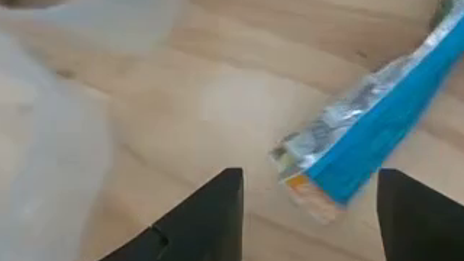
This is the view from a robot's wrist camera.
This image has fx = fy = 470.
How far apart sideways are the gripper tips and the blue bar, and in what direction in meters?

0.045 m to the right

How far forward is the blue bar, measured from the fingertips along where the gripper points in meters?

0.085 m

